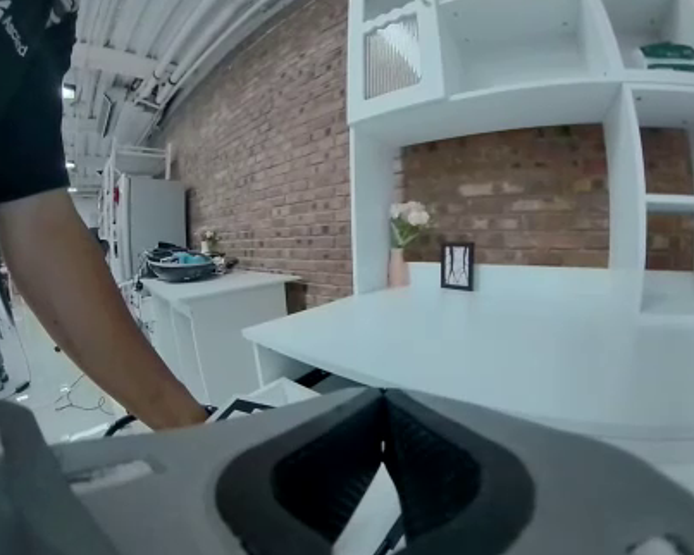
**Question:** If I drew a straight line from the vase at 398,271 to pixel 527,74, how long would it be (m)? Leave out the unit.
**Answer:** 0.806

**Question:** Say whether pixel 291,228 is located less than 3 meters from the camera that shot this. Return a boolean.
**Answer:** true

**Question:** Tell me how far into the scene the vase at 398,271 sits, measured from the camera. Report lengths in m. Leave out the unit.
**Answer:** 0.915

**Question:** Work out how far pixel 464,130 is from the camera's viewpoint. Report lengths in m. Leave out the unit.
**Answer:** 0.707

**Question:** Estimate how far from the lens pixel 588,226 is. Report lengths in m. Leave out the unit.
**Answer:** 0.600

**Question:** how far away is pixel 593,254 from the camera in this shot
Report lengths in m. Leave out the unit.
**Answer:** 0.602

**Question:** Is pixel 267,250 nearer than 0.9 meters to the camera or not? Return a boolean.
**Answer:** false

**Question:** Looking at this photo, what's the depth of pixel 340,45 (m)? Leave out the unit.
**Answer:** 1.072

